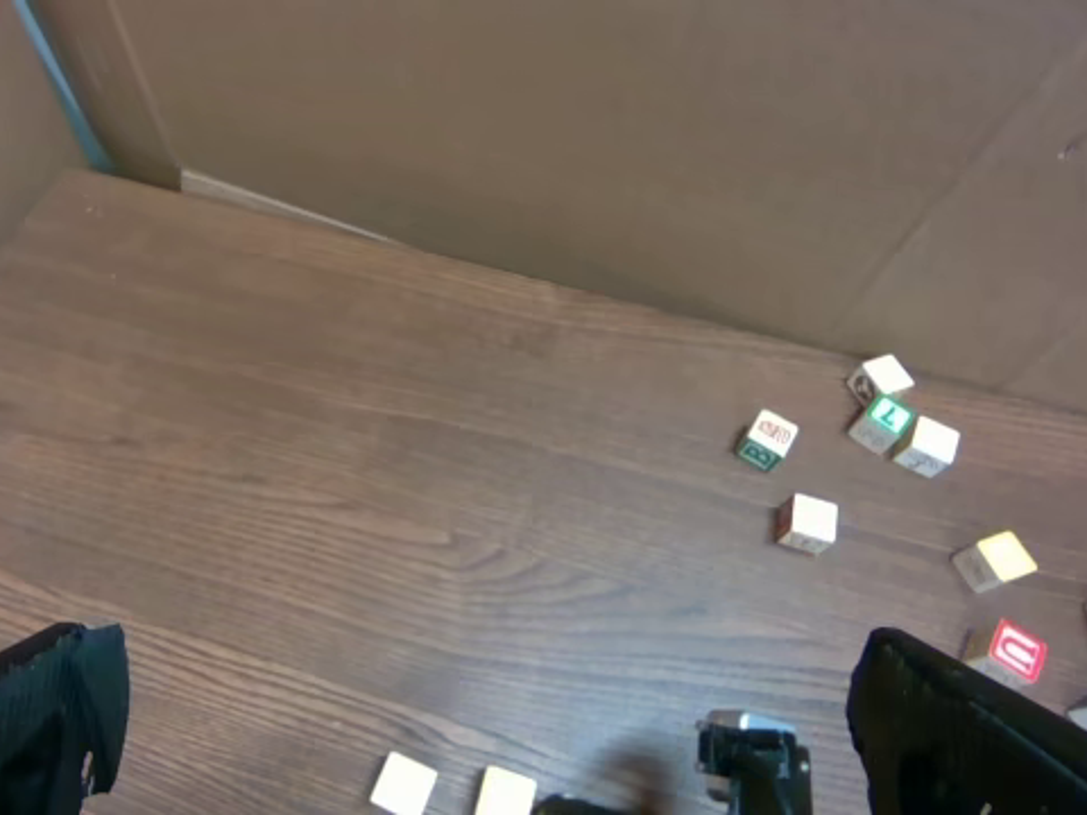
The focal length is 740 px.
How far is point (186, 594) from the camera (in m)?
0.51
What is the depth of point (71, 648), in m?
0.09
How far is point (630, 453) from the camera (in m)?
0.57
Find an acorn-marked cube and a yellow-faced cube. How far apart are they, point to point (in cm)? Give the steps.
Acorn-marked cube: pixel (995, 562), depth: about 50.5 cm
Yellow-faced cube: pixel (809, 512), depth: about 51.9 cm
Difference in the image plane: about 12.7 cm
Depth difference = 51.9 - 50.5 = 1.4 cm
Distance = sqrt(difference in the image plane^2 + depth difference^2) = sqrt(12.7^2 + 1.4^2) = 12.8 cm
